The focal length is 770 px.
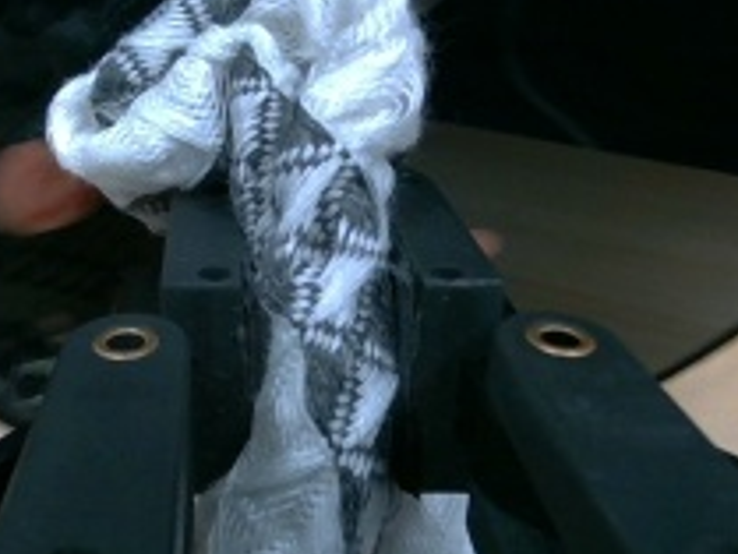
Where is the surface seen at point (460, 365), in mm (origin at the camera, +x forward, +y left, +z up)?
(82, -9, -9)

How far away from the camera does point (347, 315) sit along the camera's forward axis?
0.082 metres

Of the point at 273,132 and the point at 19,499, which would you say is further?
the point at 273,132

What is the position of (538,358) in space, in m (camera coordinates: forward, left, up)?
(0.074, -0.015, -0.007)

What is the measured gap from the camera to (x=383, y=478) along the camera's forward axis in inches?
3.26

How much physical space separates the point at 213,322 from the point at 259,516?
0.066 ft

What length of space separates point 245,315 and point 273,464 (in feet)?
0.050

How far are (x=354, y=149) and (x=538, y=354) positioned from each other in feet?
0.091

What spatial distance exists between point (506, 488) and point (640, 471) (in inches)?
0.66

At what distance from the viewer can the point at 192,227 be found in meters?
0.083

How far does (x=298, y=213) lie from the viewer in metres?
0.080

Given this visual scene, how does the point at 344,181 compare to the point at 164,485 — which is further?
the point at 344,181

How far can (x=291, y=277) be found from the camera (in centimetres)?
8.0

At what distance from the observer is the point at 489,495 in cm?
7.9

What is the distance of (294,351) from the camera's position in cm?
8.0

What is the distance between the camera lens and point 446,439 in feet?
0.274

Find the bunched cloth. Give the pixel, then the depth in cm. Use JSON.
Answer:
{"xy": [273, 100], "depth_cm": 7.8}
